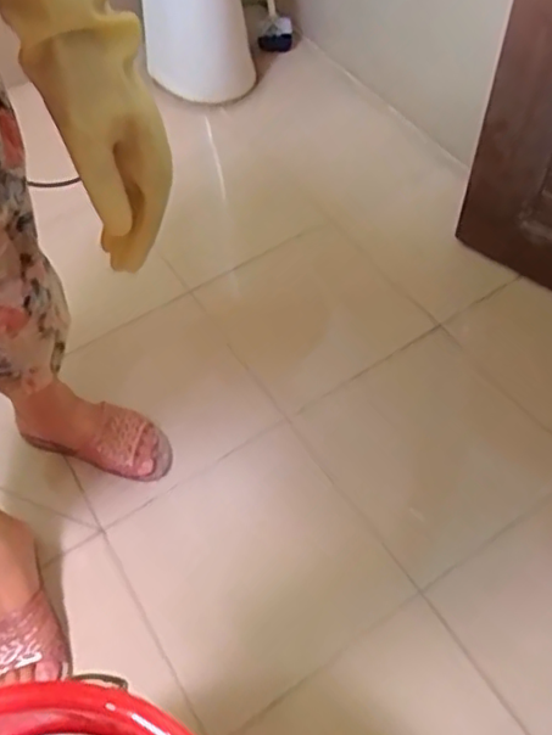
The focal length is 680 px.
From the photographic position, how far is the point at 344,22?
1361 mm

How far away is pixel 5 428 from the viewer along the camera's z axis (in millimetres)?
1186

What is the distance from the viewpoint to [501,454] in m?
1.027

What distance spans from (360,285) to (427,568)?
49.2 cm

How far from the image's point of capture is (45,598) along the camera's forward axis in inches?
35.08

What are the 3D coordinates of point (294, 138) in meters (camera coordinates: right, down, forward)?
(0.038, -0.482, 1.397)

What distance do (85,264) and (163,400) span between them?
11.29 inches

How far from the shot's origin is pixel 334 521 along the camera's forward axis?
95.5cm

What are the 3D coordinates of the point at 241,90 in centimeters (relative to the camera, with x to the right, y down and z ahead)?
(-7.2, -58.4, 139.4)

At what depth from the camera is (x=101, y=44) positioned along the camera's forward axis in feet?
1.293

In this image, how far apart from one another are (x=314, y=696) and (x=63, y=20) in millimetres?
799

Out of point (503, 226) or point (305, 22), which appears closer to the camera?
point (503, 226)

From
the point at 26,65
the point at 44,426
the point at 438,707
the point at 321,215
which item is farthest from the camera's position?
the point at 321,215

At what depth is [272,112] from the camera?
1.438 meters

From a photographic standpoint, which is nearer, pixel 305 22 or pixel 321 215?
pixel 321 215

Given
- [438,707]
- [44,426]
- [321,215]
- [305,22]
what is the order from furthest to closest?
[305,22] → [321,215] → [44,426] → [438,707]

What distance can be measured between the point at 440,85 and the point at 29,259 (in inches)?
29.96

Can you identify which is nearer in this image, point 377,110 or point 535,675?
point 535,675

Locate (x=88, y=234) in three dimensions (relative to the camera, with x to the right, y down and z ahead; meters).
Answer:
(-0.326, -0.233, 1.178)

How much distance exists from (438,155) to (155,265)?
1.951 feet

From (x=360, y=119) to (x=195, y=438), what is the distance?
0.768m

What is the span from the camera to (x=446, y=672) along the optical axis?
84.0 cm

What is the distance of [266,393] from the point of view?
1.071m
